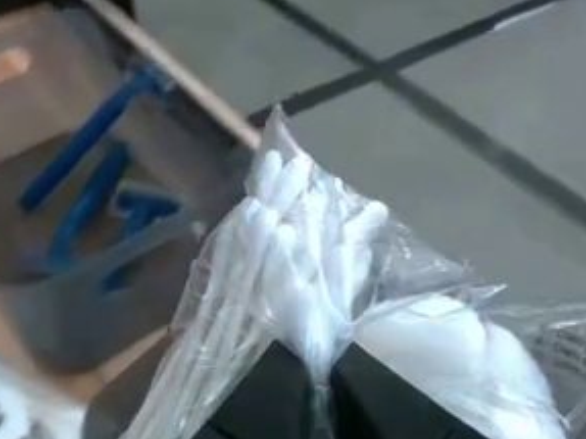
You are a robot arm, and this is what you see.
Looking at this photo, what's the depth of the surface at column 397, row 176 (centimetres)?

169.7

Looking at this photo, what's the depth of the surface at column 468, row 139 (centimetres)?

181.9

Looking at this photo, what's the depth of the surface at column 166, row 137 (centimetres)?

44.7

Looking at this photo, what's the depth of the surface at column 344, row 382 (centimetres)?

8.7

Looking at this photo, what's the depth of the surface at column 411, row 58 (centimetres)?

209.0

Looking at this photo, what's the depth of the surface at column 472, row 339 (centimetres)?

12.9

